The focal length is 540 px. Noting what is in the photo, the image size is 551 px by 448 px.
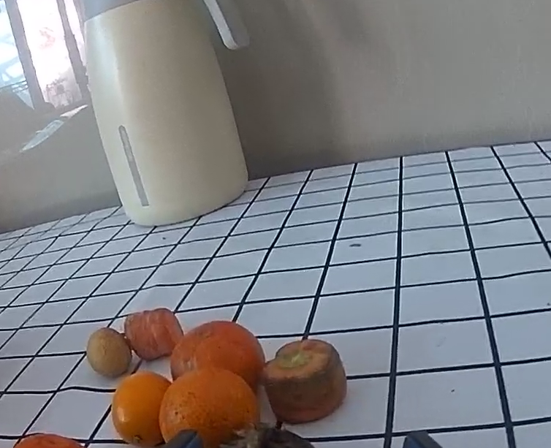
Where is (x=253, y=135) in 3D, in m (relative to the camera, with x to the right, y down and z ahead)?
(-0.026, -0.103, 0.627)

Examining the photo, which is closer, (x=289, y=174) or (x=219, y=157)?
(x=219, y=157)

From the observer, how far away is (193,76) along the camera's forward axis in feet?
1.640

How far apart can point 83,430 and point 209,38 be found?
40.0cm

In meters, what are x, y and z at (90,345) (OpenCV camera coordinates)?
(-0.104, 0.065, 0.288)

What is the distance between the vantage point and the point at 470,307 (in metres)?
0.271

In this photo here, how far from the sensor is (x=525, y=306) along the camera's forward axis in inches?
10.18

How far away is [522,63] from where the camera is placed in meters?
0.526

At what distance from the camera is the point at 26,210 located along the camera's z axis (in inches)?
29.17

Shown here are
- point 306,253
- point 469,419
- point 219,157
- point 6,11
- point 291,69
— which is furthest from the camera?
point 6,11

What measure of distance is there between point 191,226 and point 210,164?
6.3cm

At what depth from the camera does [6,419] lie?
27.5 cm

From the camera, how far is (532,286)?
275 millimetres

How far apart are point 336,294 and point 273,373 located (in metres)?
0.110

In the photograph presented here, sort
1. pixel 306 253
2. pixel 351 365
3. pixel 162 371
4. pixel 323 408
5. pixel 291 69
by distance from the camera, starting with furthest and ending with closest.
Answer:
pixel 291 69 > pixel 306 253 > pixel 162 371 > pixel 351 365 > pixel 323 408

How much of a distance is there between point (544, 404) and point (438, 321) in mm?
83

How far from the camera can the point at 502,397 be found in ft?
0.661

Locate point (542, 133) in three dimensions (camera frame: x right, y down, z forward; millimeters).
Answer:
(289, -109, 545)

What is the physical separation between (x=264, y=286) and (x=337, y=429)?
0.152 m

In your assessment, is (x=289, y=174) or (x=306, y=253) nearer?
(x=306, y=253)

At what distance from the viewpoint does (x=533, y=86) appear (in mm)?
531

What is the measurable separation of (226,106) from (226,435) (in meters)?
0.396

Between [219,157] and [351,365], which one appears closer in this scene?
[351,365]
